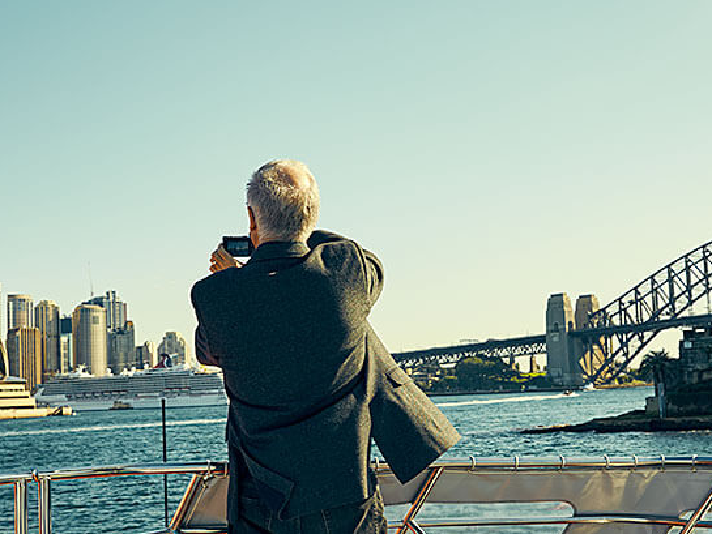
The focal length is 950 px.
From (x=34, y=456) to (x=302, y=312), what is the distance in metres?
48.0

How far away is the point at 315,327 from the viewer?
206 centimetres

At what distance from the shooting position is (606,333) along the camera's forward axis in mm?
74095

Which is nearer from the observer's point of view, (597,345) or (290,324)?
(290,324)

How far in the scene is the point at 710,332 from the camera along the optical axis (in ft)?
205

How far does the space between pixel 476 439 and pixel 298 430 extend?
45595mm

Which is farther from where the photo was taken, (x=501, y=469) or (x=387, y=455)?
(x=501, y=469)

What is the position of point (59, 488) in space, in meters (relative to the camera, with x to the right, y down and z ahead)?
(-10.64, 8.03, 34.44)

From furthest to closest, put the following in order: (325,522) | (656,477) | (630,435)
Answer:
(630,435) > (656,477) > (325,522)

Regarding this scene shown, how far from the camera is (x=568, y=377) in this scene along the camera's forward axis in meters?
78.4

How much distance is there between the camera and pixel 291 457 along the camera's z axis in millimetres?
2028

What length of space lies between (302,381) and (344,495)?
259 mm

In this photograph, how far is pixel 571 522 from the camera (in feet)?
10.2

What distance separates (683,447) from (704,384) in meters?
6.67

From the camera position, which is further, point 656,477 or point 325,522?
point 656,477

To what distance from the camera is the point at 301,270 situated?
208cm

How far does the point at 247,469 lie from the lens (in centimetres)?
213

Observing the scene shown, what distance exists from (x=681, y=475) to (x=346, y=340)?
1421mm

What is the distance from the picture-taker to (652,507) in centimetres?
299

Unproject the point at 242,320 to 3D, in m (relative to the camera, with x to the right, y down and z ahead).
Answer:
(-0.25, 0.12, 2.10)

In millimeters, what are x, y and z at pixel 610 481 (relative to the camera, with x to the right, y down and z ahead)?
(844, 709, 3065)

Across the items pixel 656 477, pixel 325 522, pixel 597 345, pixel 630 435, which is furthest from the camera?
pixel 597 345

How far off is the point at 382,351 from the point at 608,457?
1235mm
